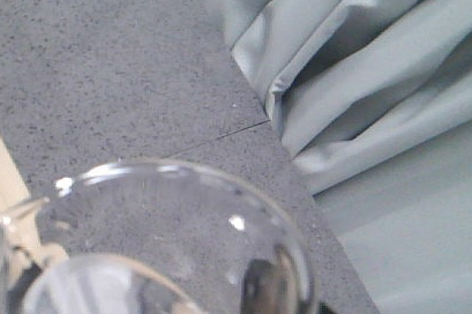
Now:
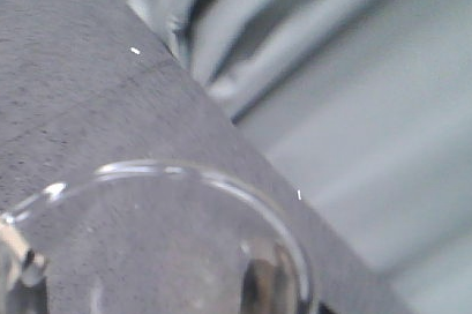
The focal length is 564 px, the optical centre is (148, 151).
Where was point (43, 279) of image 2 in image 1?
moved
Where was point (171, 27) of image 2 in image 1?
[272, 88]
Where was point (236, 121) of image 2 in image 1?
[317, 198]
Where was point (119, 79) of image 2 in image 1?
[217, 130]
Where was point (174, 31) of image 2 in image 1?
[274, 93]
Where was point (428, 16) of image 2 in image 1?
out of view
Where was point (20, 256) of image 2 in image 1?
moved
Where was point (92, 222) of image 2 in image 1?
moved
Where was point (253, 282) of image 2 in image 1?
on the gripper
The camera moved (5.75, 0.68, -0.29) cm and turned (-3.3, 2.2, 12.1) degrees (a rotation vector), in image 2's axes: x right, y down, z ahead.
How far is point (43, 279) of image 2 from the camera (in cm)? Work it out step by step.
Match in image 1: it moved, so can't triangulate
Depth by eye ≈ 11.7 cm
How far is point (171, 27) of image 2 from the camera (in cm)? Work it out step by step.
Match in image 1: (272, 88)
Lens distortion: small
With the camera's turn undone = (272, 88) rotated by (3.3, -2.2, -12.1) degrees = (231, 33)
Parallax in x = 231 − 171 = 60 px
Pixels from centre = 231 − 148 = 83 px
Depth = (focal length × move right − pixels from centre × move ahead) ÷ parallax = (564 × 5.75 − 83 × (-0.29)) ÷ 60 = (3243 − (-24.07)) ÷ 60 = 3267.07 ÷ 60 = 54.5 cm
